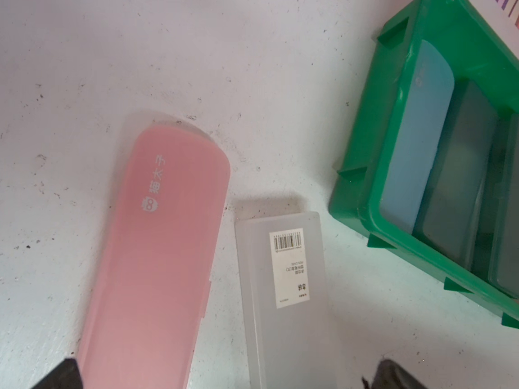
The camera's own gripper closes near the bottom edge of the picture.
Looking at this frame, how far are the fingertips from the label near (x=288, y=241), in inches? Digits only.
7
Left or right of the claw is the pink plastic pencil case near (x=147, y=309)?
left
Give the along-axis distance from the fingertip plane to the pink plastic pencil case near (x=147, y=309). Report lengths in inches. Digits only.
3
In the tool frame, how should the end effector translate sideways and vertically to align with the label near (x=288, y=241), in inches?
right by 2; down by 2
